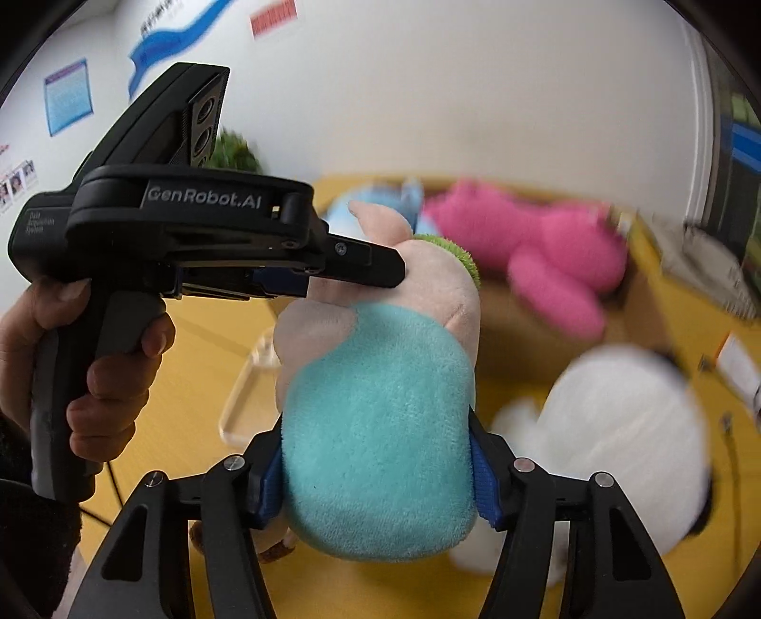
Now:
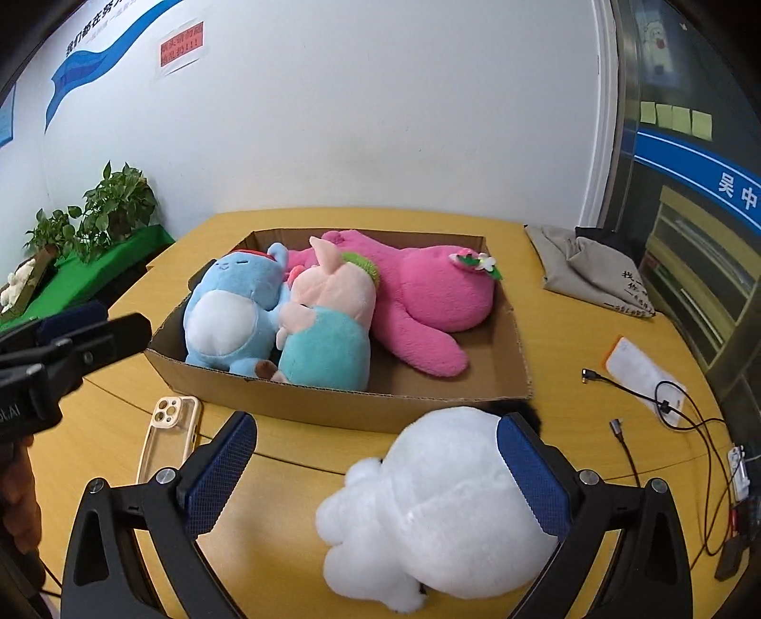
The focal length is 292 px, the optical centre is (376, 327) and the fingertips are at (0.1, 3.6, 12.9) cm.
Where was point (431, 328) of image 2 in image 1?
[573, 285]
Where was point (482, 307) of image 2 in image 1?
[619, 271]
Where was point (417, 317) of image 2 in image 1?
[562, 270]
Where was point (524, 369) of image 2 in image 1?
[668, 333]
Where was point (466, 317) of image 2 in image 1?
[605, 278]
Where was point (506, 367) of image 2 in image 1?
[641, 334]
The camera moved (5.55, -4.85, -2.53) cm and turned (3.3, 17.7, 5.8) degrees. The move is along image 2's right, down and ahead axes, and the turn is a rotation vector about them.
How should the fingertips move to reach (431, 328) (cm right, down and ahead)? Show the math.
Match in image 1: (573, 285)
Lens distortion: too large to triangulate
Estimated depth ~ 35.5 cm
Right of the camera = (x - centre x) * depth / focal length = (431 - 376) * 35.5 / 292 = 6.7 cm
Down from the camera = (y - centre y) * depth / focal length = (328 - 327) * 35.5 / 292 = 0.1 cm
Offset = (right, down, depth) - fingertips = (6.7, 0.1, 35.5) - (0.1, 3.6, 12.9) = (6.6, -3.5, 22.6) cm
Is that point where the fingertips would close? no
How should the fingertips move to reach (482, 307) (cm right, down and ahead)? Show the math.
Match in image 1: (619, 271)
Lens distortion: too large to triangulate
Estimated depth ~ 35.3 cm
Right of the camera ~ 13.6 cm
Down from the camera ~ -2.5 cm
Offset = (right, down, depth) - fingertips = (13.6, -2.5, 35.3) - (0.1, 3.6, 12.9) = (13.5, -6.1, 22.4) cm
Is that point where the fingertips would close? no
